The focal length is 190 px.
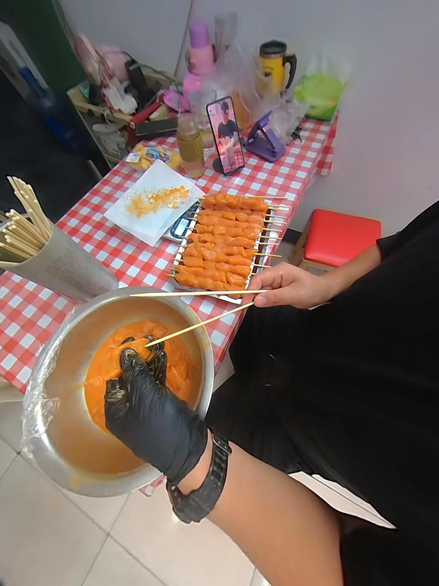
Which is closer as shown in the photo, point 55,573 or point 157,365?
point 157,365

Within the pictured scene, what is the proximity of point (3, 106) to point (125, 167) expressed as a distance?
124.5 cm

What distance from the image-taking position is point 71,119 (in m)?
1.061

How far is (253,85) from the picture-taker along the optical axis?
517 mm

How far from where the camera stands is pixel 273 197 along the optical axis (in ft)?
1.692

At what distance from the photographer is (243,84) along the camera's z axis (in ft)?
1.681

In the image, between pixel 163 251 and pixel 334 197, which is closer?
pixel 163 251

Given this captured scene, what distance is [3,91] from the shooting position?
1060mm

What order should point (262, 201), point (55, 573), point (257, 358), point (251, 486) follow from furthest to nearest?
point (55, 573) → point (257, 358) → point (262, 201) → point (251, 486)

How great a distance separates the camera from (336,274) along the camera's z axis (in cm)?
32.8

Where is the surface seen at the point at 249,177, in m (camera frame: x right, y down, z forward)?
(0.089, -0.342, 0.550)

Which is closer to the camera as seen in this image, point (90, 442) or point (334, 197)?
point (90, 442)

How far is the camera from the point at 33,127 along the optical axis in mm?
1111

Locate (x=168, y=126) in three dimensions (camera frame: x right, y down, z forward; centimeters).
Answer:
(-17.3, -56.1, 62.9)

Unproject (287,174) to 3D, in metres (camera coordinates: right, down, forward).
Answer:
(0.196, -0.341, 0.538)

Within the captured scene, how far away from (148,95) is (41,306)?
3.117 feet

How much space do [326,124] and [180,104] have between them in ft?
1.651

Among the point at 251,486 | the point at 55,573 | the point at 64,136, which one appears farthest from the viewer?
the point at 64,136

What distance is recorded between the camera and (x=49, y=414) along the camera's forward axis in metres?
0.270

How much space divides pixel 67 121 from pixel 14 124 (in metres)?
0.359

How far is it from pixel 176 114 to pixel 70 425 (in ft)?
3.134

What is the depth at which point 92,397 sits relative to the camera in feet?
1.089

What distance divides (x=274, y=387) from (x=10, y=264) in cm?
55.8
